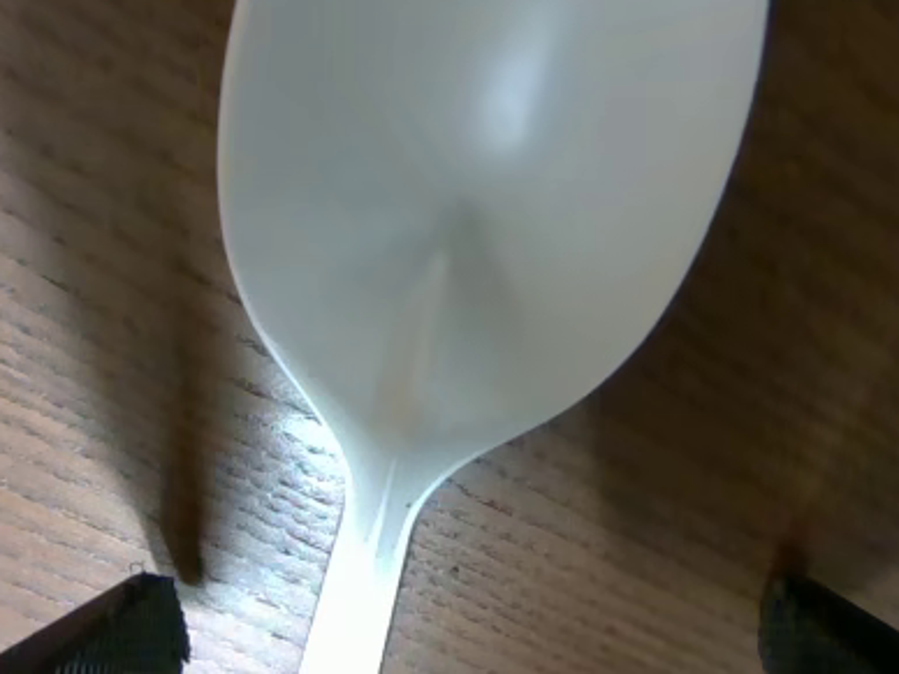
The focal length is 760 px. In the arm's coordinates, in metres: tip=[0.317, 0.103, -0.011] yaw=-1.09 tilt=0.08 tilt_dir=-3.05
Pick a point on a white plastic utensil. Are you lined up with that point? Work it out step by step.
White plastic utensil: at (490, 82)
Where the gripper would land: (456, 603)
Gap right in the image ≈ 0.002 m
Gap up in the image ≈ 0.065 m
Image right, in the arm's axes = (cos(yaw), sin(yaw)) = (cos(-1.09), sin(-1.09)) = (0.462, -0.887)
Image up, in the arm's axes = (-sin(yaw), cos(yaw)) = (0.887, 0.462)
Move = gap right · image right + gap up · image up = 0.002 · (0.462, -0.887) + 0.065 · (0.887, 0.462) = (0.059, 0.028) m
Goal = tip + move = (0.317, 0.103) + (0.059, 0.028) = (0.376, 0.131) m
Distance to move = √(0.059² + 0.028²) = 0.065 m
Lined up (within 0.02 m)? 0.065 ≥ 0.02, so no
